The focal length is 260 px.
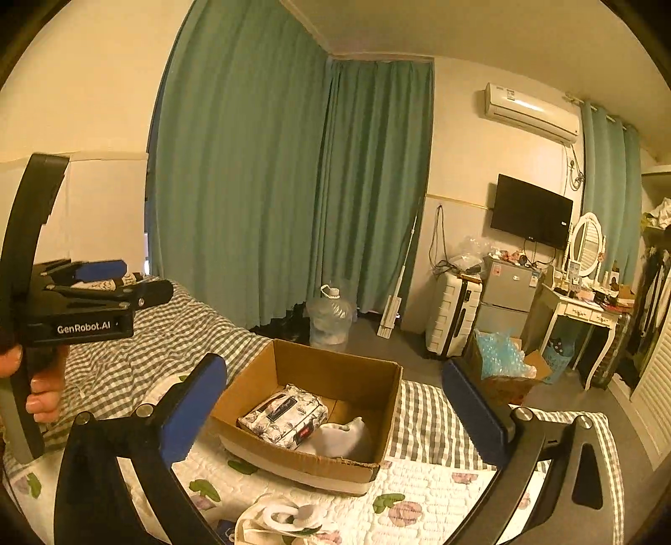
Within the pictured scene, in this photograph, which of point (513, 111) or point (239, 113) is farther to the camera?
point (513, 111)

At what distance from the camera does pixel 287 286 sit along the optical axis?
2.052 metres

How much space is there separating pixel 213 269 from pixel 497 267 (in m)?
1.721

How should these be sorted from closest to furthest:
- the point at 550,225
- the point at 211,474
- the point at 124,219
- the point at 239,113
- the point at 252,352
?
the point at 211,474 < the point at 252,352 < the point at 124,219 < the point at 239,113 < the point at 550,225

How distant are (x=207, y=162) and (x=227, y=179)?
0.175m

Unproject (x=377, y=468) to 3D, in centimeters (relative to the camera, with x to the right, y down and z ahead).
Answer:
(4.5, 19.9, 22.1)

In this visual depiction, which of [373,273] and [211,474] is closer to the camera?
[211,474]

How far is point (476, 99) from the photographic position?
59.25 inches

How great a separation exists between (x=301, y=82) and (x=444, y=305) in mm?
1917

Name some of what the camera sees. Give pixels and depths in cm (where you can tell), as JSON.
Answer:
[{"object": "floral-wrapped soft pack", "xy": [283, 413], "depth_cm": 32.9}, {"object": "brown cardboard box", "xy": [339, 374], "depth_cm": 40.9}, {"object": "quilted bed", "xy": [419, 499]}, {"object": "white cloth", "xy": [344, 434], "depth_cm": 29.6}]

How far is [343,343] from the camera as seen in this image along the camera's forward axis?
171.4 cm

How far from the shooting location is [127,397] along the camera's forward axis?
0.337m

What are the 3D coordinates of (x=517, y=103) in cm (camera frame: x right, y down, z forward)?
(139.2, -135.8, 124.1)

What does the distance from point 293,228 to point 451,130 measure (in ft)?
4.969

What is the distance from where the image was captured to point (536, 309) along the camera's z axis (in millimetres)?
1602

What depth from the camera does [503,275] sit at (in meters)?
1.451

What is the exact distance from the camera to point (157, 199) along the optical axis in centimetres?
78.4

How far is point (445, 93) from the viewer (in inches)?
62.75
